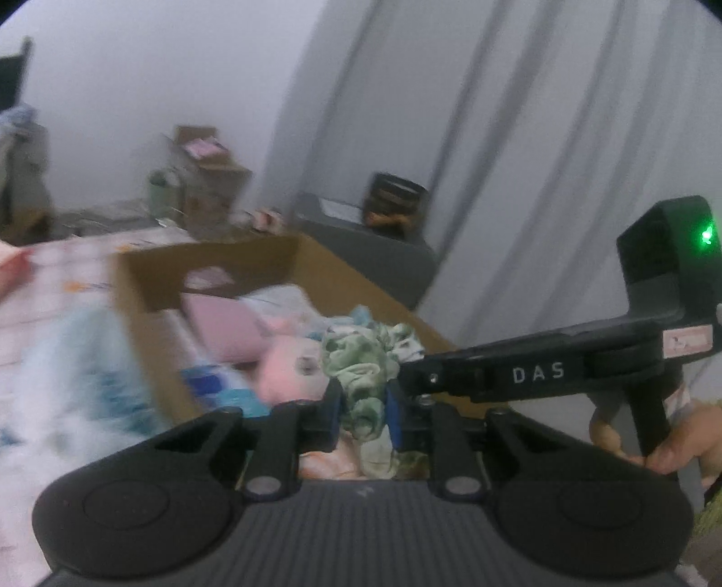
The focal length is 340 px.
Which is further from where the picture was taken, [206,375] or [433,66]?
[433,66]

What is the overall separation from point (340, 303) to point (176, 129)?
5.853 feet

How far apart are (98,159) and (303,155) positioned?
3.848 ft

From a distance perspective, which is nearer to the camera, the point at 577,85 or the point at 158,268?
the point at 158,268

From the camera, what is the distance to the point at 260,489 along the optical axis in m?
0.057

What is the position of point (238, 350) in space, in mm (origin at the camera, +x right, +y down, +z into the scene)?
(-142, 64, 366)

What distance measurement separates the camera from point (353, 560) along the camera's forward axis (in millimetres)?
39

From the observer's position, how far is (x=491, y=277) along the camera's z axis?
1.218 m

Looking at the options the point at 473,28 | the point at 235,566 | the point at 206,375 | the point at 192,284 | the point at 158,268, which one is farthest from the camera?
the point at 473,28

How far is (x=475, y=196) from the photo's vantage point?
1.246 metres

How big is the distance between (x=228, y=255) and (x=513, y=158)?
108.6 cm

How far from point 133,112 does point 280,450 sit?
2.002 metres

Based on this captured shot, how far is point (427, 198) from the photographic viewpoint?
139.6 centimetres

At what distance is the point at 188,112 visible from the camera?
5.078 feet

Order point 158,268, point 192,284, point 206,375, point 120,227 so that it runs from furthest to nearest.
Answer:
1. point 120,227
2. point 192,284
3. point 158,268
4. point 206,375

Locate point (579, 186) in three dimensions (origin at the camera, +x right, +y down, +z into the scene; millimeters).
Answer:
(772, -390, 973)

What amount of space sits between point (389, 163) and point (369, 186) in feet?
1.151

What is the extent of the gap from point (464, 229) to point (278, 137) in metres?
0.989

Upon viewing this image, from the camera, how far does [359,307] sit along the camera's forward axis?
0.445 m

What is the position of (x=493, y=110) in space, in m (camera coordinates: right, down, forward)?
(0.524, -0.736, 1.128)

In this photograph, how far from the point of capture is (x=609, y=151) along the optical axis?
2.864 ft

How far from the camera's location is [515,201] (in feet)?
3.642

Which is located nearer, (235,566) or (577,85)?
(235,566)
